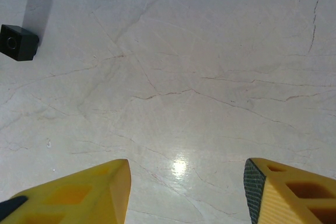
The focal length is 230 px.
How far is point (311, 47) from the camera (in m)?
0.20
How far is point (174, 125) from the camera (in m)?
0.24
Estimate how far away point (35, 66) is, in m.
0.28
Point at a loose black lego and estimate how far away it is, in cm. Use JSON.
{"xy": [19, 42], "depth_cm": 24.9}
